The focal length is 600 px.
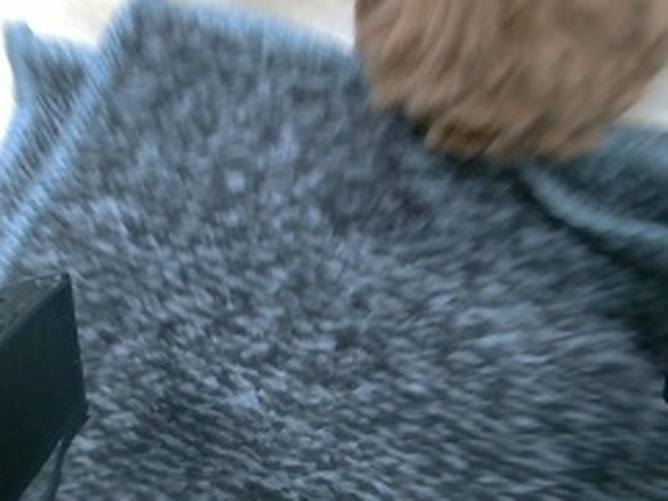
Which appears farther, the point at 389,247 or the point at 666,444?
the point at 389,247

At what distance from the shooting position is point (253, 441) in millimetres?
119

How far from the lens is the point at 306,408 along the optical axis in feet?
0.39

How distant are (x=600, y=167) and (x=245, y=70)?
0.08 m

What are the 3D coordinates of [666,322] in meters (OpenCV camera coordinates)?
(0.060, 0.013, 0.110)

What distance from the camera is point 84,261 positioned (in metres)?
0.13

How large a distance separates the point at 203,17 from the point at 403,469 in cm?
11.6

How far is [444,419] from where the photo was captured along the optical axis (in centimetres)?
11.9

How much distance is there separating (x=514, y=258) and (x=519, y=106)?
0.104 feet

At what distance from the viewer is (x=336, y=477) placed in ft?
0.38

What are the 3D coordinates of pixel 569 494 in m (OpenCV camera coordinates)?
(0.044, 0.046, 0.114)

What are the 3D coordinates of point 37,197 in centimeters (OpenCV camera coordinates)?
(-6.8, -1.2, 13.6)

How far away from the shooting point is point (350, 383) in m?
0.12

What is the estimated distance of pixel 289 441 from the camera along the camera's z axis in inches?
4.66

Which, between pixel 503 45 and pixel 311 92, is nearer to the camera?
pixel 503 45

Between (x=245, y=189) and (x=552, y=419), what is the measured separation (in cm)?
7.9

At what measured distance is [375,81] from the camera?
134 mm

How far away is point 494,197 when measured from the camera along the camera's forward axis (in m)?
0.13

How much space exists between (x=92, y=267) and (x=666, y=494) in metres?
0.12
